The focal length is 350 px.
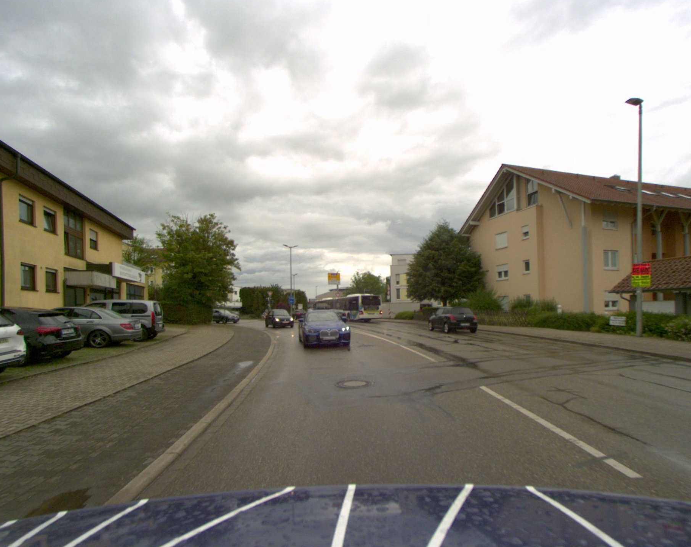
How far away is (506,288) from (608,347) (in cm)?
1932

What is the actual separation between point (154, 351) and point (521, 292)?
86.5 ft

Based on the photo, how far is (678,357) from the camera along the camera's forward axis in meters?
8.73

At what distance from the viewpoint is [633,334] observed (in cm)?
1367

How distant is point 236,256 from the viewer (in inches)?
1381

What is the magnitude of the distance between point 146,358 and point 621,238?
94.7 feet

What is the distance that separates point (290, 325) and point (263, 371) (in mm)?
18457

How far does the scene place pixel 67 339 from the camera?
9284 millimetres

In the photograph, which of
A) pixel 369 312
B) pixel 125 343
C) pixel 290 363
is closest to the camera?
pixel 290 363

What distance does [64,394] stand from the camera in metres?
6.51

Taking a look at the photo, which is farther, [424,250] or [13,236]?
[424,250]

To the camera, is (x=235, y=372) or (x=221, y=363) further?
(x=221, y=363)

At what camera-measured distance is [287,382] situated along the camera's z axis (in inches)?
308

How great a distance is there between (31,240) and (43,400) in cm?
1264

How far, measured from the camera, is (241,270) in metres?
37.2

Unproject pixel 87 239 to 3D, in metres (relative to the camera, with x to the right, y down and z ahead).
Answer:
(-14.46, -1.79, 20.16)

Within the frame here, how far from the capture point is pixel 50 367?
360 inches

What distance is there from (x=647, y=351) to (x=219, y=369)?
12.7 meters

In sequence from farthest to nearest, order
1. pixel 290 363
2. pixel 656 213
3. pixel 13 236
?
pixel 656 213 → pixel 13 236 → pixel 290 363

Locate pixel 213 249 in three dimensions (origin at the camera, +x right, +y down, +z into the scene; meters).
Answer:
(-12.15, -2.07, 32.78)

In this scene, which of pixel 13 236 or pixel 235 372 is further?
pixel 13 236

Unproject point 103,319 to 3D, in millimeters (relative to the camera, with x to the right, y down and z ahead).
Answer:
(-8663, 1673, 12511)

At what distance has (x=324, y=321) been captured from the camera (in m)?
15.4
